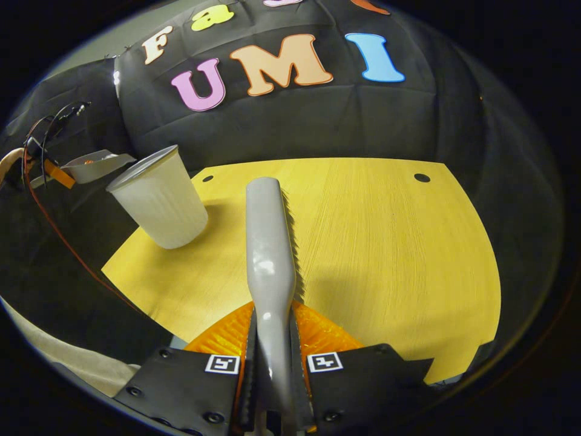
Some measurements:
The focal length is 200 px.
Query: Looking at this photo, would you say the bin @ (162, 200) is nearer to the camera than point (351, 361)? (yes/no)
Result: no
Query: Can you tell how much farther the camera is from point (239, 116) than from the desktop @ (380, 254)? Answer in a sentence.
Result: In this image, point (239, 116) is behind the desktop @ (380, 254) by roughly 40.0 cm.
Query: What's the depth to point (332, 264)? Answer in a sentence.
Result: From the lens, point (332, 264) is about 33.2 cm away.
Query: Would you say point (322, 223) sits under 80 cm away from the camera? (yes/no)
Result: yes
